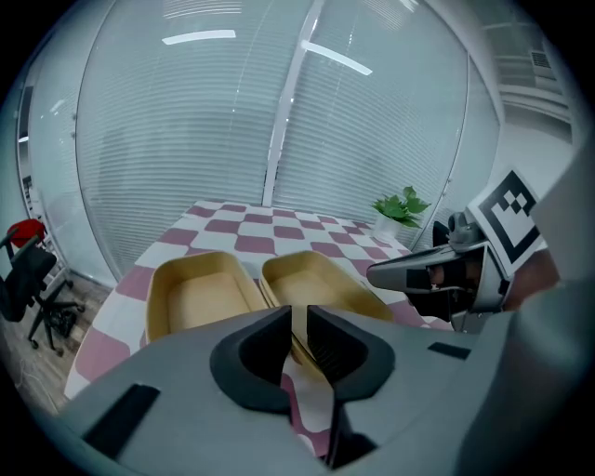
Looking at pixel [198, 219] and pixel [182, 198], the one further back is pixel [182, 198].
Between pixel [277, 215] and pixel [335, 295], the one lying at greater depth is pixel [277, 215].
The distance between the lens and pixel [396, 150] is 514 millimetres.
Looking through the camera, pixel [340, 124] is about 436 millimetres away.
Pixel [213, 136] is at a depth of 375 millimetres.
